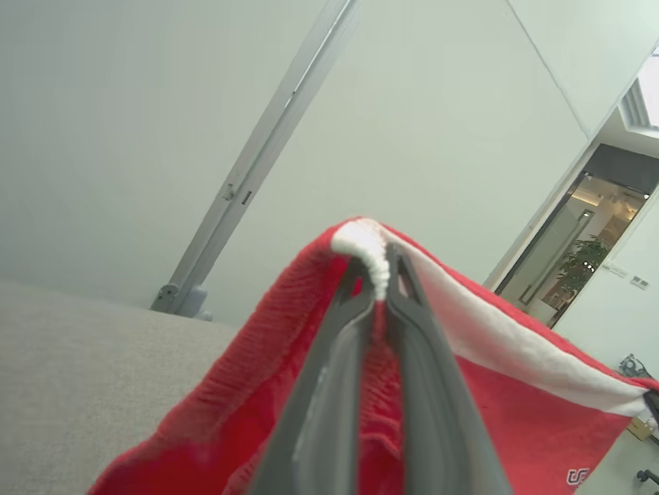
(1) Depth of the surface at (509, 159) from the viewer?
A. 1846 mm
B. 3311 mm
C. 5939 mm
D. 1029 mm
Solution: D.
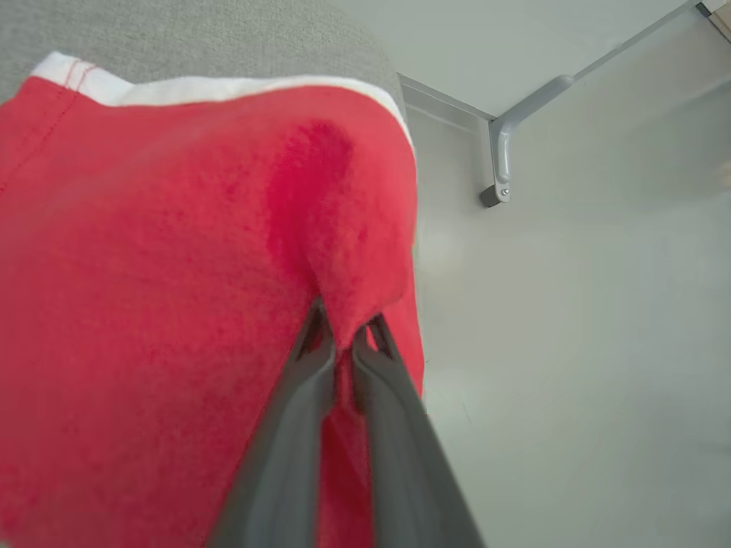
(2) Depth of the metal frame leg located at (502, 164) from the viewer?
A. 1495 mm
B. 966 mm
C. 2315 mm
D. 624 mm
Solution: B.
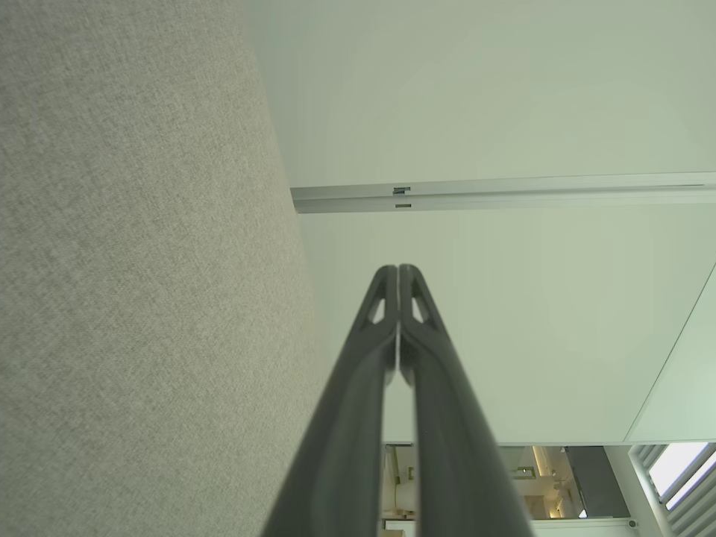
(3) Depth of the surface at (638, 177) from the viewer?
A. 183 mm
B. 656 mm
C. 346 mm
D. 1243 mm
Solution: B.
